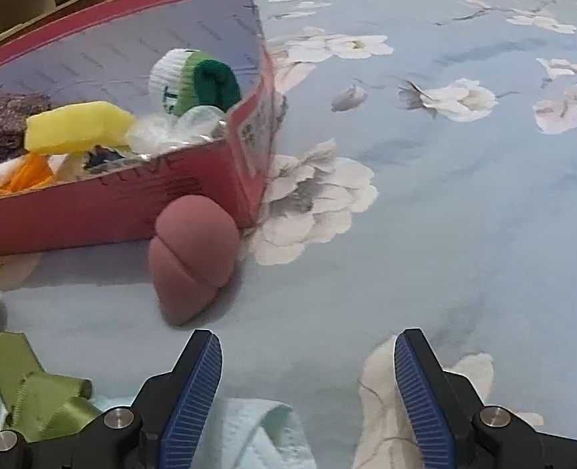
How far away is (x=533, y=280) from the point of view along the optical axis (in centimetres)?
14.2

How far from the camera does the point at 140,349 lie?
0.159 metres

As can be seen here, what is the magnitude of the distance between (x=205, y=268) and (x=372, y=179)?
0.094m

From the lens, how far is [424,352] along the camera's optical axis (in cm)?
10.1

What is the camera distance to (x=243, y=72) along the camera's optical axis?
0.998ft

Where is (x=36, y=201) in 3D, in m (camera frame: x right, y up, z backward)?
(-0.128, 0.017, -0.179)

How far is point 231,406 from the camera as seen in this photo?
0.394 feet

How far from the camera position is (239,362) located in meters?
0.147

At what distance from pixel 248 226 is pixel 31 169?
15.9 cm

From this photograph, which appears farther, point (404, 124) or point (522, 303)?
point (404, 124)

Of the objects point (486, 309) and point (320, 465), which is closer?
point (320, 465)

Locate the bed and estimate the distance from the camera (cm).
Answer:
(509, 185), 18.1 cm

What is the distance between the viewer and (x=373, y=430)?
0.390 ft

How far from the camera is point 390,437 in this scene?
0.116 meters

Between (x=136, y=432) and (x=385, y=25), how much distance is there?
45.2 centimetres

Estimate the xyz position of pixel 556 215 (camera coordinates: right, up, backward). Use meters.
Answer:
(0.125, 0.009, -0.162)

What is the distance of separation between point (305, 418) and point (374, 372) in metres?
0.028

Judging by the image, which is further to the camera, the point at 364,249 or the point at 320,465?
the point at 364,249
